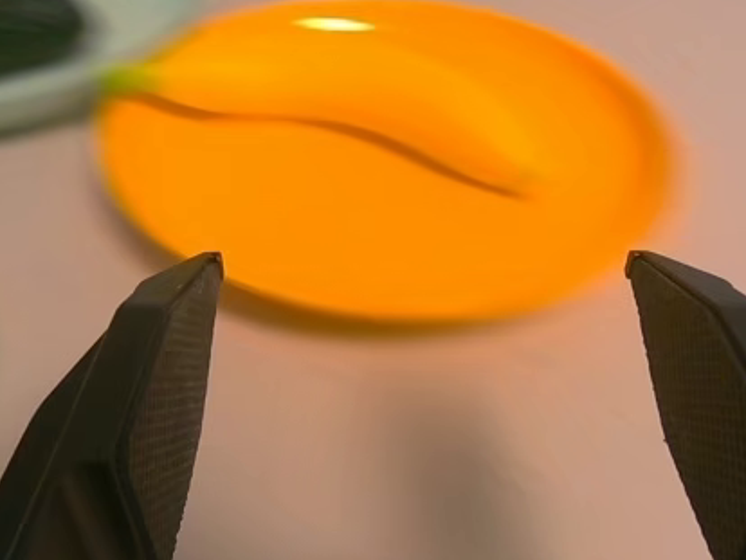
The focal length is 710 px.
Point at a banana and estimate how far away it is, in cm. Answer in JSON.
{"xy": [364, 83], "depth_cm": 28.3}
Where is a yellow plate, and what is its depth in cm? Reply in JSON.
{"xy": [328, 218], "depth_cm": 22.3}
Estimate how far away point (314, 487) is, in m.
0.158
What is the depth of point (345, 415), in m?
0.174
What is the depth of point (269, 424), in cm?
17.0
